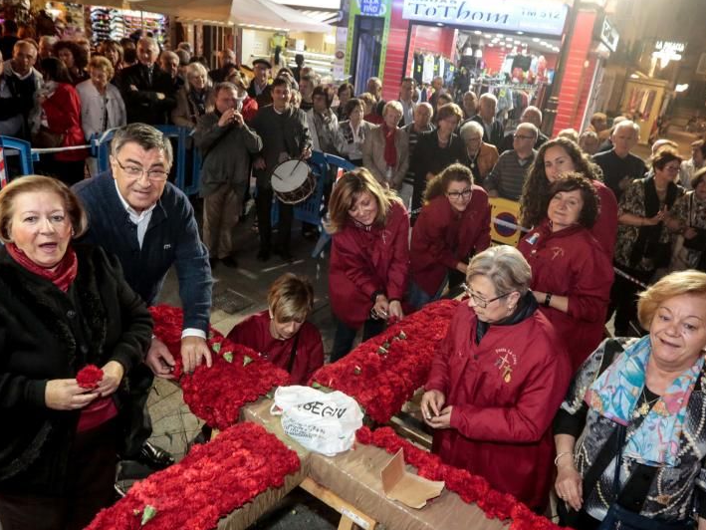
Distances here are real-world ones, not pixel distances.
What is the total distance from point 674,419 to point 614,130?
592 centimetres

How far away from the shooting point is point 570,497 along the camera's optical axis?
7.09ft

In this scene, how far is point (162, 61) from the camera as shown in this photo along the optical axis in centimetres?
980

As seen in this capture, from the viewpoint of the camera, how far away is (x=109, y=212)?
292 cm

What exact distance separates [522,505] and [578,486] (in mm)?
308

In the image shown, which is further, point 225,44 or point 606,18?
point 225,44

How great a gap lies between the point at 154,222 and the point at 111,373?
3.55ft

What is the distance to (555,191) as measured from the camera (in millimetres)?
3611

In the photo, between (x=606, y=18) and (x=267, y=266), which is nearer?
(x=267, y=266)

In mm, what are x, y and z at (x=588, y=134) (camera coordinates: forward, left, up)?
(8990, -4290, 2350)

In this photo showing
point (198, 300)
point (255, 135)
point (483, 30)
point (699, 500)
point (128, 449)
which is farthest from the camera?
point (483, 30)

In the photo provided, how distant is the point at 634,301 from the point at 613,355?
3933 mm

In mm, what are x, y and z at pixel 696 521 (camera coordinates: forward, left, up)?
(2071, -1512, -1128)

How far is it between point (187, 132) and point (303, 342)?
6.27 metres

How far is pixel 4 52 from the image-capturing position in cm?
1078

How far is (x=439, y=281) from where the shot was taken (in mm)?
4898

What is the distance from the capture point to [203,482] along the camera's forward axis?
79.1 inches

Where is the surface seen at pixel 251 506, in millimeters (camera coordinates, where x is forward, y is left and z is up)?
(2036, 411, -986)

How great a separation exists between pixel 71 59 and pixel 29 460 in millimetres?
9469

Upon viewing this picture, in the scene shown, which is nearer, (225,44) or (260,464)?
(260,464)

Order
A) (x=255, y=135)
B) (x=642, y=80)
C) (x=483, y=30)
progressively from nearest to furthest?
(x=255, y=135), (x=483, y=30), (x=642, y=80)

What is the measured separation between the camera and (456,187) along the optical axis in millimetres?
4507

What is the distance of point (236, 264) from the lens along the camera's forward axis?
24.3 feet
